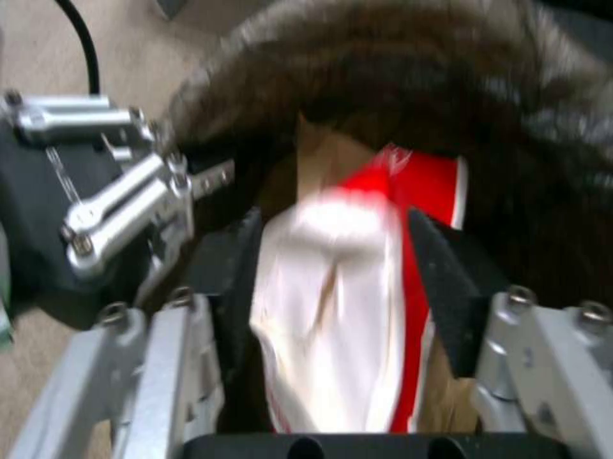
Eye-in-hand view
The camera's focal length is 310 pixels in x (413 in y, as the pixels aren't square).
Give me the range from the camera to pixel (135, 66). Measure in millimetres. 801 mm
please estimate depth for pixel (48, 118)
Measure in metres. 0.169 m
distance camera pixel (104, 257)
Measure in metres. 0.142 m
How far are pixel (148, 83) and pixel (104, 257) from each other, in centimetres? 75.7 cm
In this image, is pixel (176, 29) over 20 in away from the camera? Yes
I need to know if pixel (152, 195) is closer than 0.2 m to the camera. Yes
